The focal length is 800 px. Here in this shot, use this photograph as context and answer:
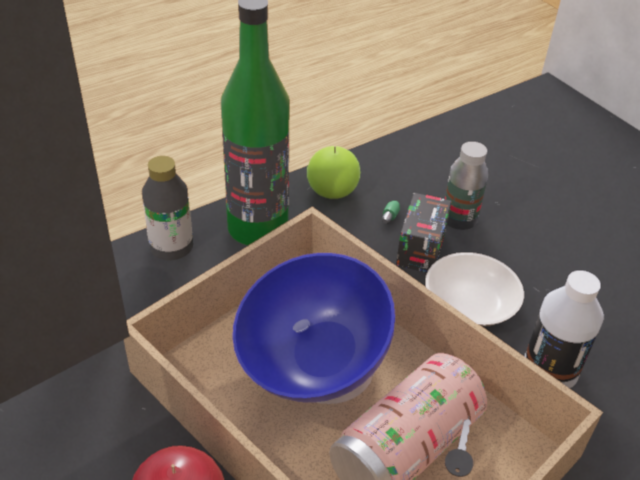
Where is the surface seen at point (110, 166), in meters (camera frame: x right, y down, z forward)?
(-0.573, -0.201, 2.180)

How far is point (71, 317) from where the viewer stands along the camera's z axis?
63.4 centimetres

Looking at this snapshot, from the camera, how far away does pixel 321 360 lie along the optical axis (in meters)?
0.800

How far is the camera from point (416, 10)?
2.896 m

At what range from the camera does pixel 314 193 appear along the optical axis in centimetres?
104.7

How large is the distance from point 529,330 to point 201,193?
53.49 inches

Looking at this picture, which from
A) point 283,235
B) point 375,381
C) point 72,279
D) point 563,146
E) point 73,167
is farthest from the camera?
point 563,146

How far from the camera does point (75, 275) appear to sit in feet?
2.004

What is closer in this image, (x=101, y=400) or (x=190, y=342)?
(x=101, y=400)

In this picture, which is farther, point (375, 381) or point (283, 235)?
point (283, 235)

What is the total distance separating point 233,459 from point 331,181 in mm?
399

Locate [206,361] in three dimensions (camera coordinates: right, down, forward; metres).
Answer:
(-0.119, 0.128, 0.838)

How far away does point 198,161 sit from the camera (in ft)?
7.253

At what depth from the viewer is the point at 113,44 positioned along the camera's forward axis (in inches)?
104.13

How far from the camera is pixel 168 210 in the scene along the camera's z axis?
89.5 centimetres

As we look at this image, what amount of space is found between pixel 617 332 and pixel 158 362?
1.661 feet

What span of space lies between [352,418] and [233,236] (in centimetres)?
29.3
